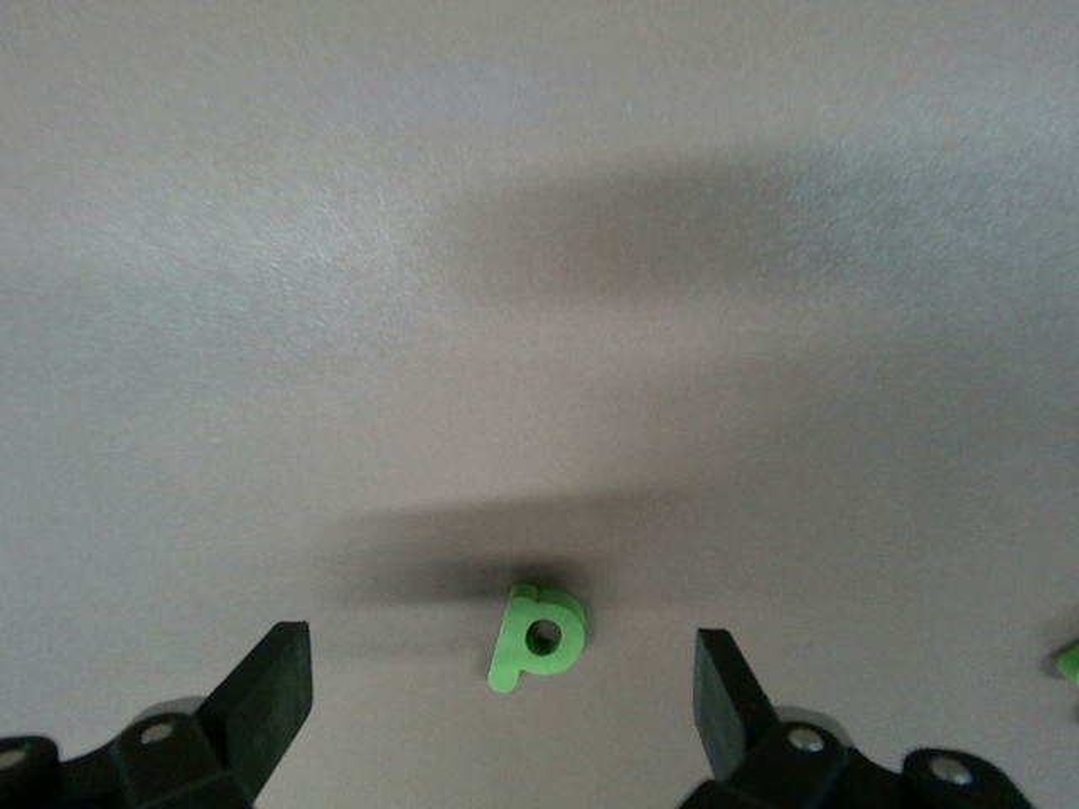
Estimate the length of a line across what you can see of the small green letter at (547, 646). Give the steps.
Physical span ≈ 2.4 cm
Edge pixels: (499, 633), (578, 655)
Span in pixels = √((578 − 499)² + (655 − 633)²) = 82 px
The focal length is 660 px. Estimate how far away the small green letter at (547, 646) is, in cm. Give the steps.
Distance from the camera = focal length × physical span / span in pixels = 660 × 2.4 / 82 = 19.3 cm
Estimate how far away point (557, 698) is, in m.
0.202
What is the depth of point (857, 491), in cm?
18.4
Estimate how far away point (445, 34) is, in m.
0.159
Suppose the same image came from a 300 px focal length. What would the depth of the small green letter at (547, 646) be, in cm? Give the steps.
Distance from the camera = focal length × physical span / span in pixels = 300 × 2.4 / 82 = 8.8 cm
